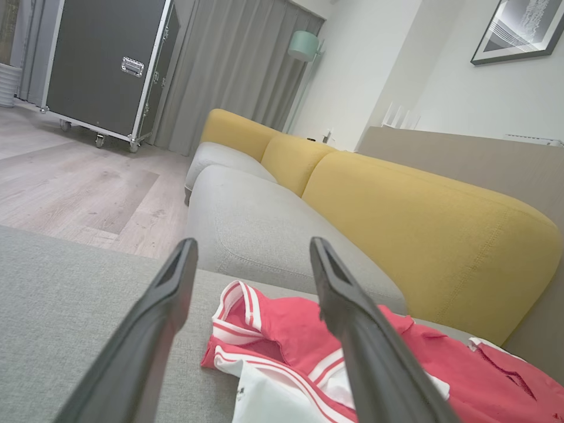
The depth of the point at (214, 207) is 84.9 cm.
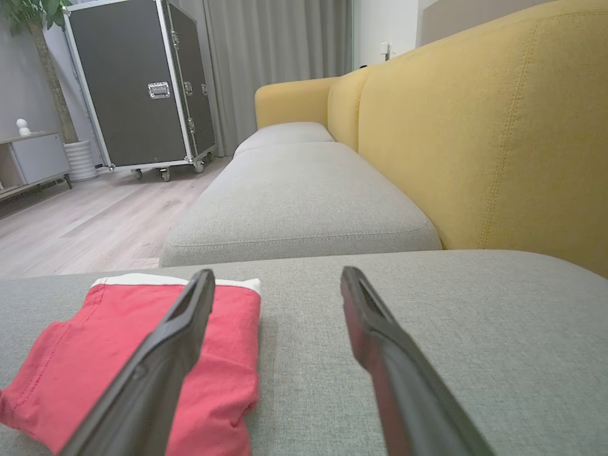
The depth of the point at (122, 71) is 222.8 cm.
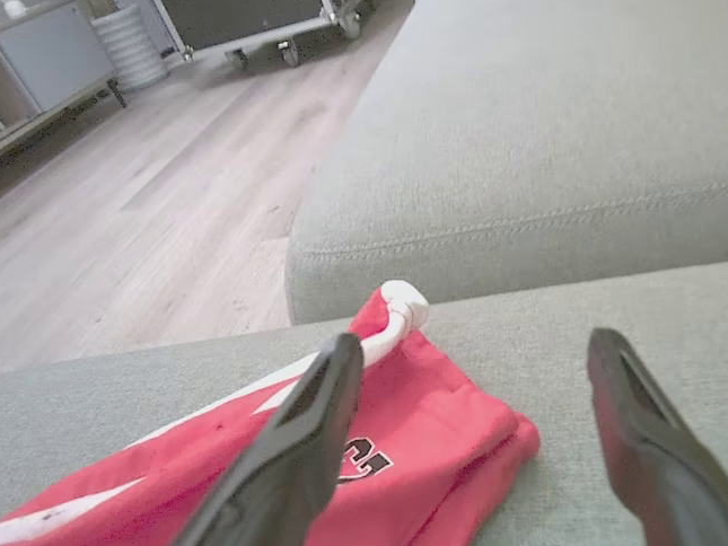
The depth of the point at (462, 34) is 77.0 cm.
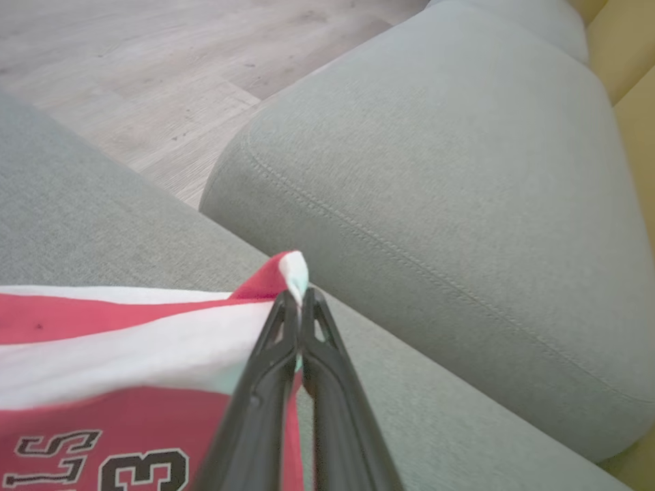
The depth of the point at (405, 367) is 22.5 cm.
